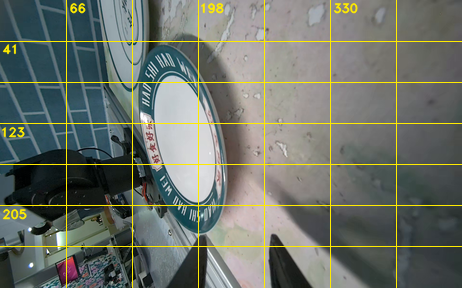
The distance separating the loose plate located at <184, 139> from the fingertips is 11.6 centimetres.
